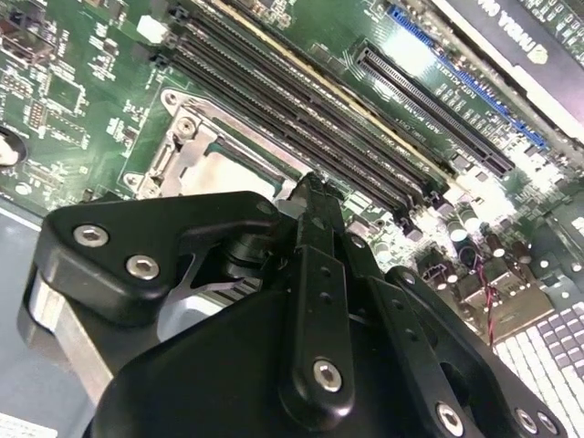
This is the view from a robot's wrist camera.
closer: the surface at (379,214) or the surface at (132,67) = surface at (132,67)
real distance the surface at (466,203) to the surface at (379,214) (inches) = 1.8
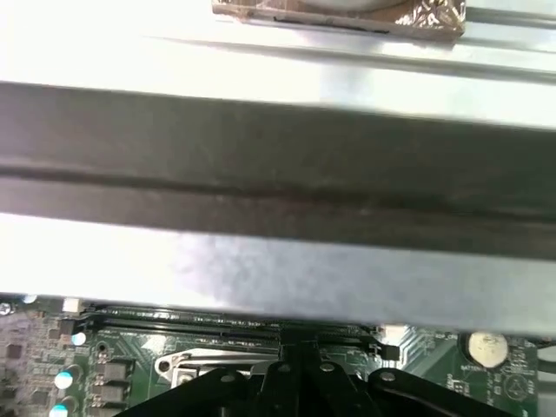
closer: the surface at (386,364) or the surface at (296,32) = surface at (386,364)
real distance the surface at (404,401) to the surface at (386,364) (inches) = 2.2
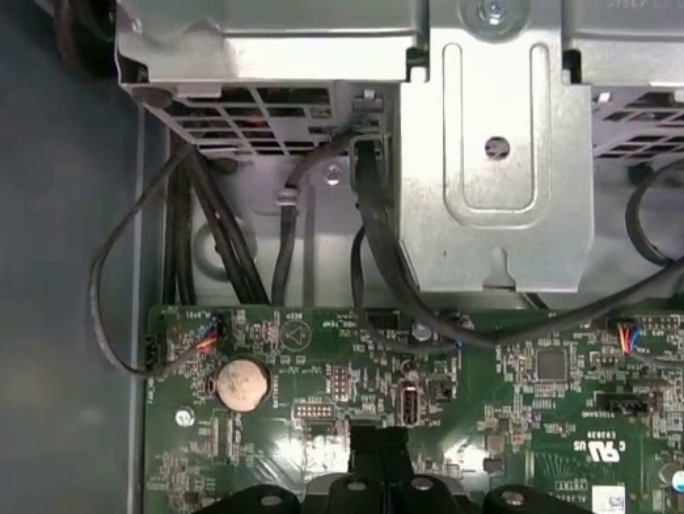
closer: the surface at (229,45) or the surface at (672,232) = surface at (229,45)
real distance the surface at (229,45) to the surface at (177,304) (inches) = 4.9
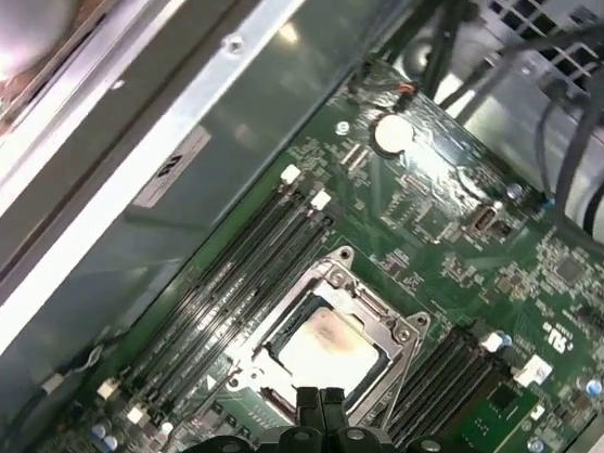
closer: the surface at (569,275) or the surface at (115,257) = surface at (115,257)
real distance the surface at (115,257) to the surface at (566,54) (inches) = 9.7
